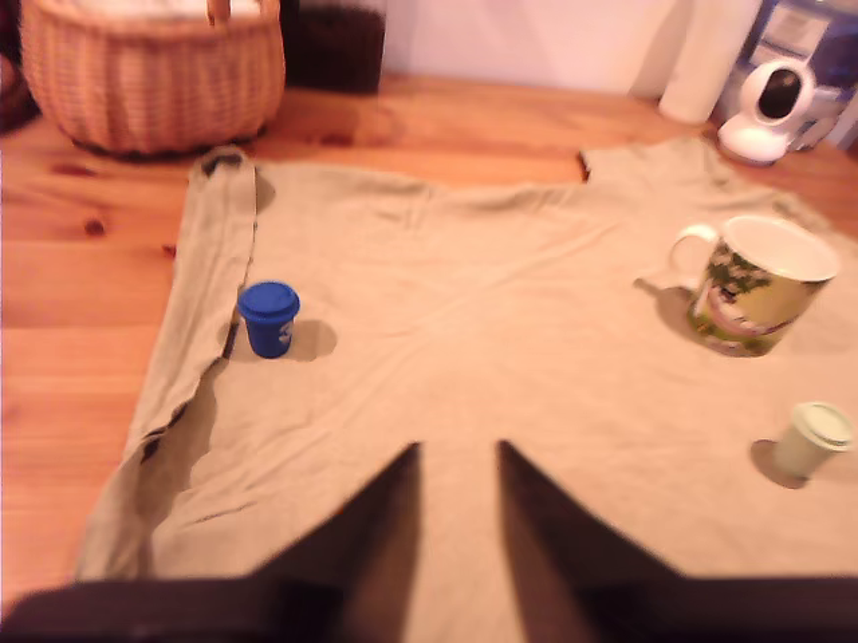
Physically, between the mug and the coffee cup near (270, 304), the wider object is the mug.
The side of the image the mug must move toward to reach the coffee cup is the left.
The side of the image the mug must move toward to reach the beige cloth near (480, 315) is the left.
